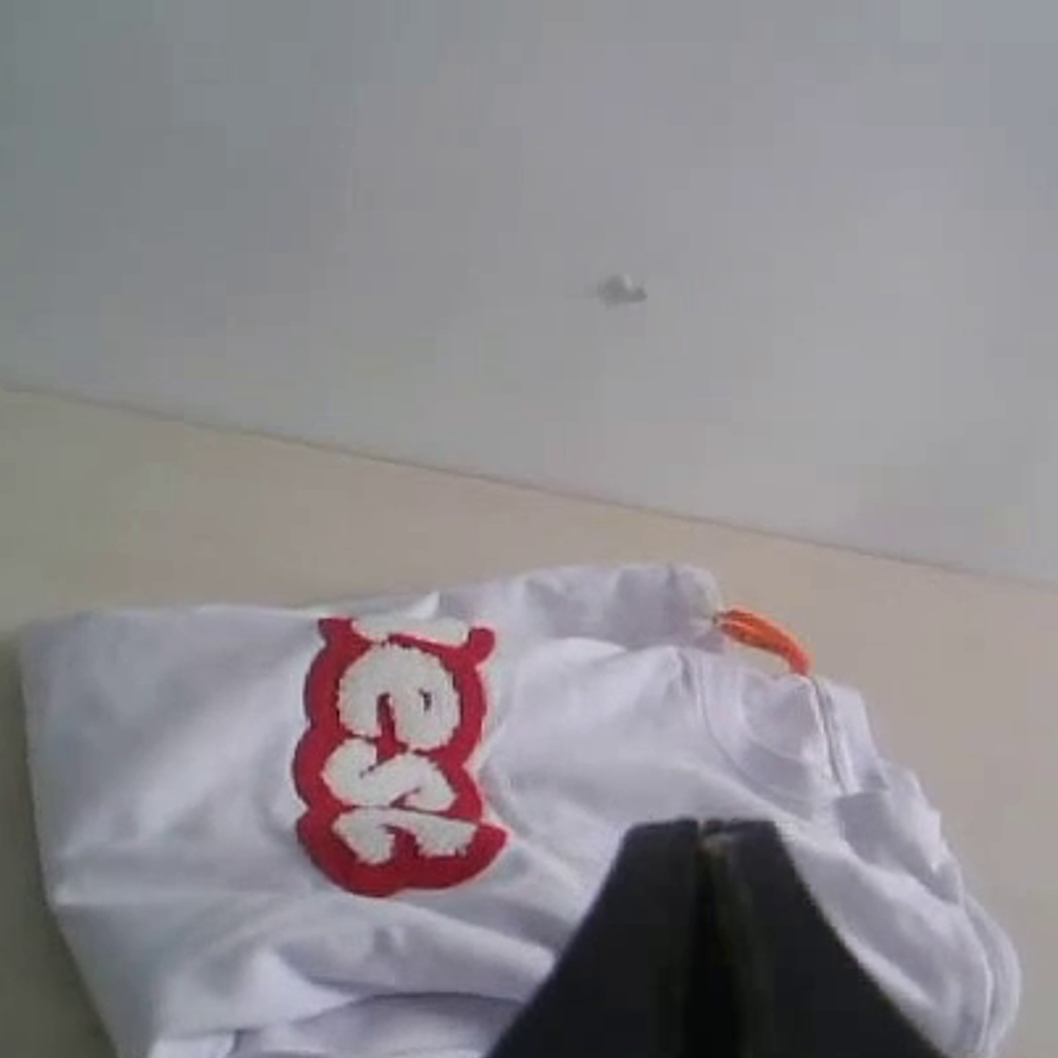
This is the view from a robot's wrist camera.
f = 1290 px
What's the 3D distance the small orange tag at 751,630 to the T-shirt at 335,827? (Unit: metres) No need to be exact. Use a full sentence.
Between the small orange tag at 751,630 and the T-shirt at 335,827, the distance is 0.23 metres.

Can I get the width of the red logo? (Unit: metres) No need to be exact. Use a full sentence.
To grasp the red logo, the gripper must open about 0.07 metres.

